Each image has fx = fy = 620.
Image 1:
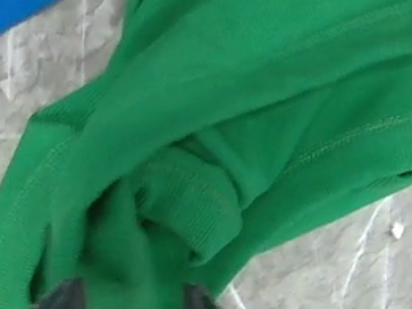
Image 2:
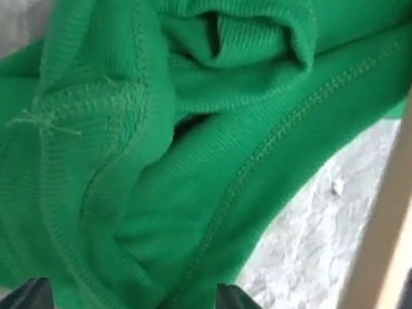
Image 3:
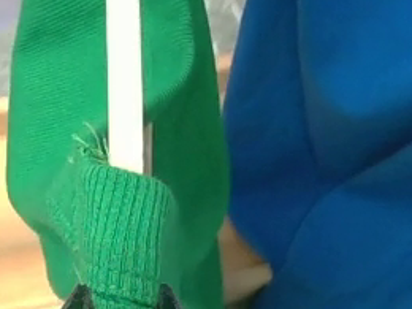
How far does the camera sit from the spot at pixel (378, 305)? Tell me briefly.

48.2 centimetres.

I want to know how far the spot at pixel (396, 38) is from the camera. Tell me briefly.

Maybe 35.9 centimetres.

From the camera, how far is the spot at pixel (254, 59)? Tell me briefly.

Estimated at 47.8 centimetres.

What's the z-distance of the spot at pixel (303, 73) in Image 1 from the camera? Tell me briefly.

About 21.7 centimetres from the camera.

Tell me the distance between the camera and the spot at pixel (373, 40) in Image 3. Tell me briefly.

Close to 37.2 centimetres.

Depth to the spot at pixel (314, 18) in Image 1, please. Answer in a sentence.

It's roughly 22.4 centimetres from the lens.

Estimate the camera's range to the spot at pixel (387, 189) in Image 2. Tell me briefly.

Somewhere near 16.6 centimetres.

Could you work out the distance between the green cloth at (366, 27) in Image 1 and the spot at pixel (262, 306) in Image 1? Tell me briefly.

Roughly 13.4 centimetres in a straight line.

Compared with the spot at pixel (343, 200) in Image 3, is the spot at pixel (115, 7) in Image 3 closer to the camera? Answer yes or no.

yes

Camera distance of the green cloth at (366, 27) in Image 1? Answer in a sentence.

Its depth is about 22.1 centimetres.

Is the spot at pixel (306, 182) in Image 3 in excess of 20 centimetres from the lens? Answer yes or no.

yes

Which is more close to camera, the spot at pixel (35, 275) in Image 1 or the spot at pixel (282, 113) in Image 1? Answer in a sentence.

The nearer one is the spot at pixel (35, 275) in Image 1.

